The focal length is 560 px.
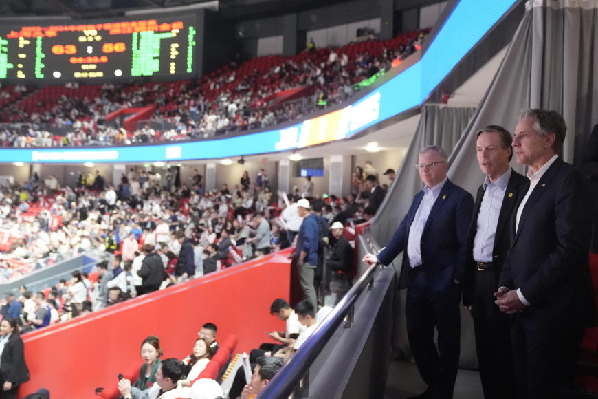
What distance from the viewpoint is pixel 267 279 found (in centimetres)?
737

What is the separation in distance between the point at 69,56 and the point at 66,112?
2830 millimetres

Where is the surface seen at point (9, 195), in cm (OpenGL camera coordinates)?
(-1301, 20, -2531)

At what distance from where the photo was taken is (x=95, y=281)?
12269 mm

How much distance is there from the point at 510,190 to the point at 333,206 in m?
10.9

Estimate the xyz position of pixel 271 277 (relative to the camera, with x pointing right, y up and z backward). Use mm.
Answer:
(-355, -1020, -7362)

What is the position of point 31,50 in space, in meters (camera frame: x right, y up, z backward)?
(-13.40, 7.47, -28.17)

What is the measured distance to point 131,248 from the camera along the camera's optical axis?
12.7 m

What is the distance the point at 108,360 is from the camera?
23.5 ft

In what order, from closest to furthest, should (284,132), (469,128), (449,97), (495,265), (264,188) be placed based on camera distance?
(495,265) < (469,128) < (449,97) < (284,132) < (264,188)

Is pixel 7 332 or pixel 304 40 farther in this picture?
pixel 304 40

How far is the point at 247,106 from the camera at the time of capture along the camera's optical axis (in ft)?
73.4

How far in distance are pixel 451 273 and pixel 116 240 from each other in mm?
13846

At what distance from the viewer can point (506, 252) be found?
7.97 ft

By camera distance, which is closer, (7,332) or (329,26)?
(7,332)

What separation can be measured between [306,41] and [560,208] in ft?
84.0

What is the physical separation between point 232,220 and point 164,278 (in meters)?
5.81

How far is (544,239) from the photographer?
7.03 ft

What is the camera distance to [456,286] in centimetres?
292

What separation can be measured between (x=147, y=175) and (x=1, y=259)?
1116 cm

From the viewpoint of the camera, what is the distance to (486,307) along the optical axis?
253 cm

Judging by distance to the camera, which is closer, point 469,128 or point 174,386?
point 469,128

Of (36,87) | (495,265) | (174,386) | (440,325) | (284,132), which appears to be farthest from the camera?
(36,87)
